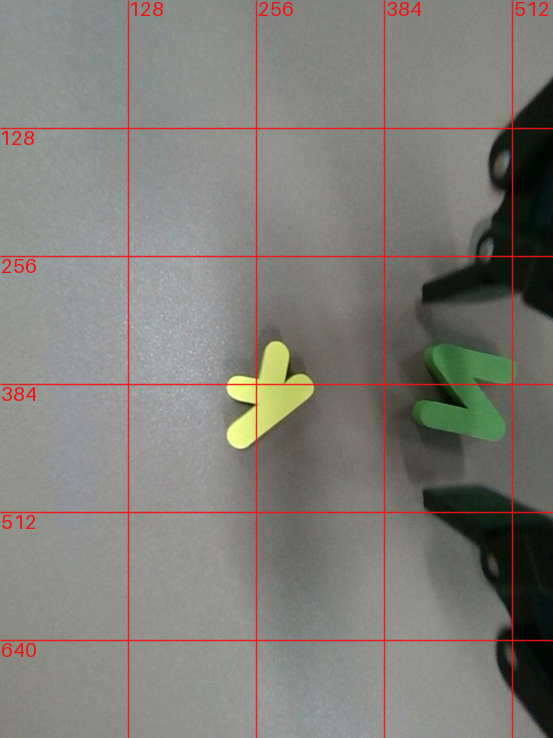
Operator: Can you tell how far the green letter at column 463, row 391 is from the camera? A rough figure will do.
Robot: about 15 cm
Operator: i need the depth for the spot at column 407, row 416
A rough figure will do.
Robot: about 16 cm
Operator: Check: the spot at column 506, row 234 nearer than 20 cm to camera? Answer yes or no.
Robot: yes
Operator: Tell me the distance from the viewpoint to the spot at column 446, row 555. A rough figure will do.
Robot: about 16 cm
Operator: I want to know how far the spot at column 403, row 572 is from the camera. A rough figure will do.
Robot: about 16 cm
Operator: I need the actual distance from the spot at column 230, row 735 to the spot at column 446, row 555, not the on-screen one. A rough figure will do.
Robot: about 9 cm
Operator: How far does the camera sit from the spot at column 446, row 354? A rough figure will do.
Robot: about 15 cm
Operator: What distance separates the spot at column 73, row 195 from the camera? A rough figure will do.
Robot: about 15 cm
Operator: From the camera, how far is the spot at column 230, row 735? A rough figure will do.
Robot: about 15 cm
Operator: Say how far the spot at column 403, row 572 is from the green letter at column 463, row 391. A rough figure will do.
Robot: about 7 cm
